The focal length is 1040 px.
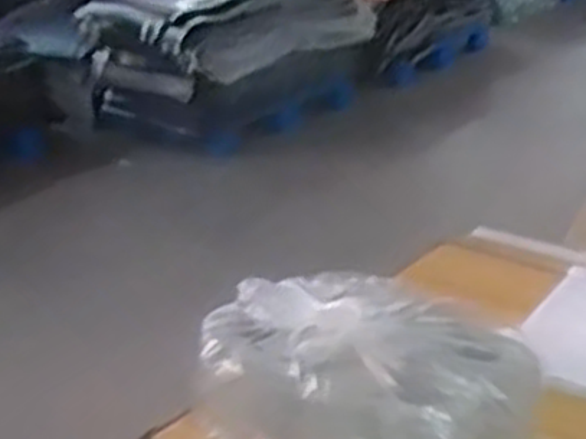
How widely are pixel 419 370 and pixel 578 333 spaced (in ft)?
1.03

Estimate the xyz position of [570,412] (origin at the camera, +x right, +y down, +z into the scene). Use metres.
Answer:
(0.319, 0.223, 1.172)

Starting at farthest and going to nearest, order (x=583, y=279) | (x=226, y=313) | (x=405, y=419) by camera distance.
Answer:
(x=583, y=279) > (x=226, y=313) > (x=405, y=419)

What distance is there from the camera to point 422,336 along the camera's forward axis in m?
1.15

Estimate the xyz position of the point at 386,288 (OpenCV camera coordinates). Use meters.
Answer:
(0.112, 0.082, 1.235)

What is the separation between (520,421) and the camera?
3.575ft

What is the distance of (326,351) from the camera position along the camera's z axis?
1.13 metres

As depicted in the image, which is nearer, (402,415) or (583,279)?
(402,415)

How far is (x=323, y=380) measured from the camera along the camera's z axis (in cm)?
109.8

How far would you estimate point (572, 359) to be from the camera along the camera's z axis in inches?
49.76

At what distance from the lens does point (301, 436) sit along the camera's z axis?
1103mm

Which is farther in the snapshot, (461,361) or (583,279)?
(583,279)

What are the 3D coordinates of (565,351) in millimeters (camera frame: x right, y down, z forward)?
(341, 167, 1278)

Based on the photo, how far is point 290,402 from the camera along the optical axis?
111.0 centimetres

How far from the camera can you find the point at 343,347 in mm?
1137

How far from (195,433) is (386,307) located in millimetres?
271

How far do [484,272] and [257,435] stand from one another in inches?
21.80

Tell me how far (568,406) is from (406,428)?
0.758 feet

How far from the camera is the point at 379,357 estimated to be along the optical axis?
1122 millimetres

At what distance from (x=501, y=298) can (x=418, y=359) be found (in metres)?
0.48

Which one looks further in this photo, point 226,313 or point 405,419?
point 226,313

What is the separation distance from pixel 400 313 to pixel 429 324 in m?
0.04

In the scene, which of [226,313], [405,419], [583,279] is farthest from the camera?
[583,279]
